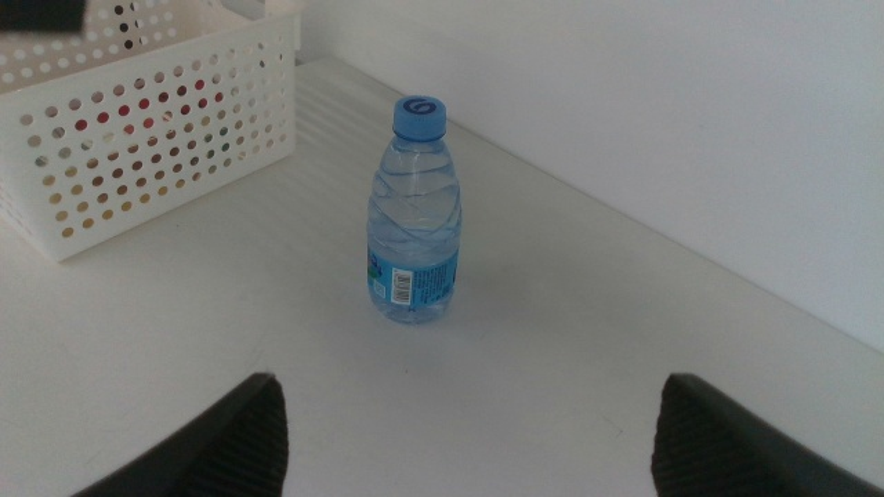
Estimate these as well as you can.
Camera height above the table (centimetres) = 34.5
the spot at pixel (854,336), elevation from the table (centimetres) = 0.0
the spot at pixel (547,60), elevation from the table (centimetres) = 10.8
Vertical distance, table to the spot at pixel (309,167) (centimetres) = 0.0
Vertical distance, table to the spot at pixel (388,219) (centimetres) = 9.2
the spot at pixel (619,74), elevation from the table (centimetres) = 12.3
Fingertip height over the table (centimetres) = 24.5
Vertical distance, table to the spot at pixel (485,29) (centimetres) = 11.2
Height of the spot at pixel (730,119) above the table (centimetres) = 12.4
